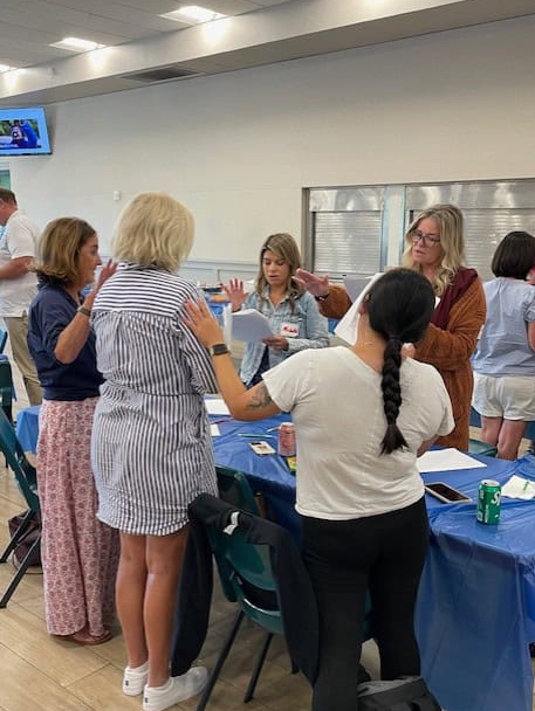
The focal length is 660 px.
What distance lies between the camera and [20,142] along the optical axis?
31.9 ft

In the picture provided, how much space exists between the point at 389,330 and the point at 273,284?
1.78 meters

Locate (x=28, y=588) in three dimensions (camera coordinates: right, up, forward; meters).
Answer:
(-1.01, -0.99, 2.83)

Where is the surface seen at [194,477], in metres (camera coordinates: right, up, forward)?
(-0.21, -0.35, 1.89)

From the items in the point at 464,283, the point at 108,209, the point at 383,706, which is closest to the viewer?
the point at 383,706

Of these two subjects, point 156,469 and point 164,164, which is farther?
point 164,164

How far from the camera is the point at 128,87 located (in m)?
8.15

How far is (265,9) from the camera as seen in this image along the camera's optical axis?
19.2 feet

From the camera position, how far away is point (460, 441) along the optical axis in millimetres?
2558

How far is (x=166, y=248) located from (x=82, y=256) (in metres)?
0.62

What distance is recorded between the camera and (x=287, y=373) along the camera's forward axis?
147 cm

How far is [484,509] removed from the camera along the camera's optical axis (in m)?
1.77

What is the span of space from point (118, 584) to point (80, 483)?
43cm

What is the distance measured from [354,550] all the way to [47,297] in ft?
4.43

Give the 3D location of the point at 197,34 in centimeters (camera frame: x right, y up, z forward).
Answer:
(-68, 310, 644)

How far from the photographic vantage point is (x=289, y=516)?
213cm

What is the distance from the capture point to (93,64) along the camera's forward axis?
7.57 metres

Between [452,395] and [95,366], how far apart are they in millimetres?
1347

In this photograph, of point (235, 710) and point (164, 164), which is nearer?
point (235, 710)

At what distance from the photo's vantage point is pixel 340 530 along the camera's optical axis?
1511mm

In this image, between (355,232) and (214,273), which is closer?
(355,232)

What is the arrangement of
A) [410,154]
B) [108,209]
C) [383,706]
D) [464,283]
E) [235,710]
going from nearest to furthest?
[383,706], [235,710], [464,283], [410,154], [108,209]

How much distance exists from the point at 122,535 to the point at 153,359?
0.58 metres
